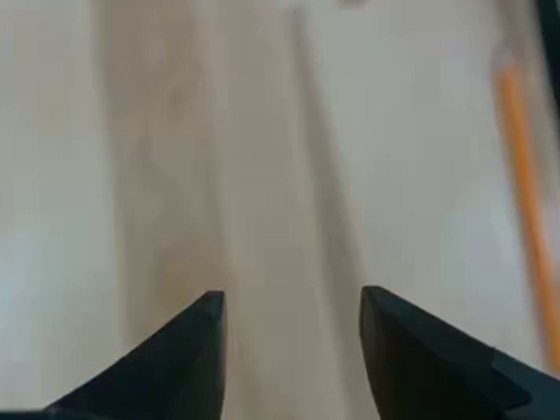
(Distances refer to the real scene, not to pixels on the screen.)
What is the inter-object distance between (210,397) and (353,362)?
159 mm

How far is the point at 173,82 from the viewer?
228 mm

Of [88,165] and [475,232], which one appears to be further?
[475,232]

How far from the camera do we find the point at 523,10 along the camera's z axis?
0.289 meters

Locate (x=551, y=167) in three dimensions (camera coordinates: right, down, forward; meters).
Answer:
(0.142, -0.022, 0.278)

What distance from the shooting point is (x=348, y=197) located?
9.58 inches

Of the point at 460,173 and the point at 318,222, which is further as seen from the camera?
the point at 460,173

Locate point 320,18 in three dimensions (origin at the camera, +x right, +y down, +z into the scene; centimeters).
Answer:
(1.9, -9.4, 25.4)

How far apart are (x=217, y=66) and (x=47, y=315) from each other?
132 mm

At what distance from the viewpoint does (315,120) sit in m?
0.245

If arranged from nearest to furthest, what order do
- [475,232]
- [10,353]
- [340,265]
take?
1. [10,353]
2. [340,265]
3. [475,232]

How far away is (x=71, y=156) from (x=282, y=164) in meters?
0.093

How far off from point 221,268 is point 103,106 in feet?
0.286

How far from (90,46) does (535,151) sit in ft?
0.749

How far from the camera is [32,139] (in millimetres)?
208

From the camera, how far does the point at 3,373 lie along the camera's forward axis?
0.191 m

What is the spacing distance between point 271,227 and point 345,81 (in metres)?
0.082

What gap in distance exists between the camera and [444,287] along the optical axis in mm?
250

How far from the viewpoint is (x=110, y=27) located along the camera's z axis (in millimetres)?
224

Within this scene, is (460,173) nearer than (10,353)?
No

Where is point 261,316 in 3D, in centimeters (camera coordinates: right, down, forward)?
(-0.8, 4.7, 22.3)

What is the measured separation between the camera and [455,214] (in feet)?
0.847

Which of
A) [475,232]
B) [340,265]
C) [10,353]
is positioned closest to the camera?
[10,353]
